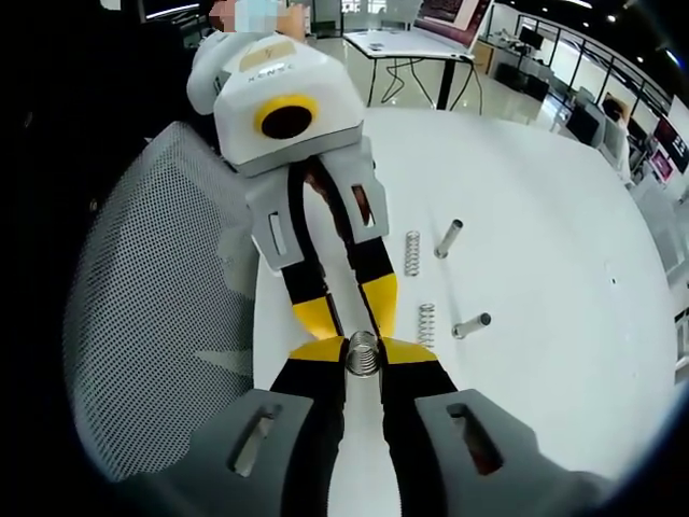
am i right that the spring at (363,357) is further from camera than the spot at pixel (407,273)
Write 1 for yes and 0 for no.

0

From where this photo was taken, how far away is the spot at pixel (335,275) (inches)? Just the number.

9.8

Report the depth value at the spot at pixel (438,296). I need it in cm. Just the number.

23.5

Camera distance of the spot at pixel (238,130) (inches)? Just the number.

3.1

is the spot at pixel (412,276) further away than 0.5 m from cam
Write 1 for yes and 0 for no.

0

